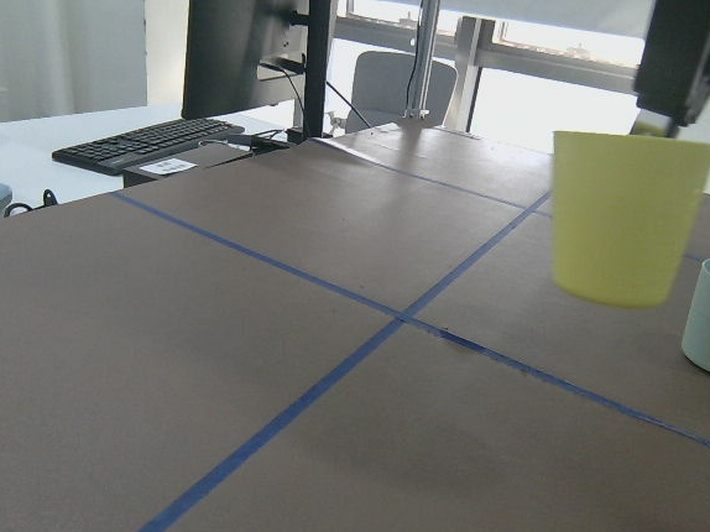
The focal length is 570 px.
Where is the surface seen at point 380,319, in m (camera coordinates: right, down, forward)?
(0.022, 0.047, 0.505)

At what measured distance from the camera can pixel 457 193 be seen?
845 mm

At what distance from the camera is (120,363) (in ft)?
1.343

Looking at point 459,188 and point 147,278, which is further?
point 459,188

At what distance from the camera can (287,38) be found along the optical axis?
1038mm

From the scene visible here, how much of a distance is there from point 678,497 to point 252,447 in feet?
0.883

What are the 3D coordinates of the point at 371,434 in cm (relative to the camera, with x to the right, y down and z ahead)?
(1.1, 11.0, 37.6)

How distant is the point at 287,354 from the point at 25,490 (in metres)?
0.190

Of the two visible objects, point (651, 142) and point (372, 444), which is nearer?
point (651, 142)

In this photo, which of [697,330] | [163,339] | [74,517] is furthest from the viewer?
[697,330]

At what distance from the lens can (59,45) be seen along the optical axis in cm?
206.8

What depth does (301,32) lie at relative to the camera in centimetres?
107.1

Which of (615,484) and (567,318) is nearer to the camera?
(615,484)

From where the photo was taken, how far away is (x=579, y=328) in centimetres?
53.6

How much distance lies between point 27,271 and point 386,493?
0.368 metres

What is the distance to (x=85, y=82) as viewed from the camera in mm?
2124

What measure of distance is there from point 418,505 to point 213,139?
1.027m

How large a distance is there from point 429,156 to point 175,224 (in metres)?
0.524

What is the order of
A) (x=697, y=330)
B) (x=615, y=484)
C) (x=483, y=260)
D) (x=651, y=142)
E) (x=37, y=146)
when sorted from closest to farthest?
(x=651, y=142)
(x=615, y=484)
(x=697, y=330)
(x=483, y=260)
(x=37, y=146)

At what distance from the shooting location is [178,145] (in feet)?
3.692

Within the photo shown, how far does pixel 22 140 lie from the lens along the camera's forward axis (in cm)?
108.9

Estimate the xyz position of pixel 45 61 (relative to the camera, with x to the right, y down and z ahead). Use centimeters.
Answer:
(-111.7, -73.9, 208.3)

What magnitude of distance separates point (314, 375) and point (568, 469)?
0.602 ft
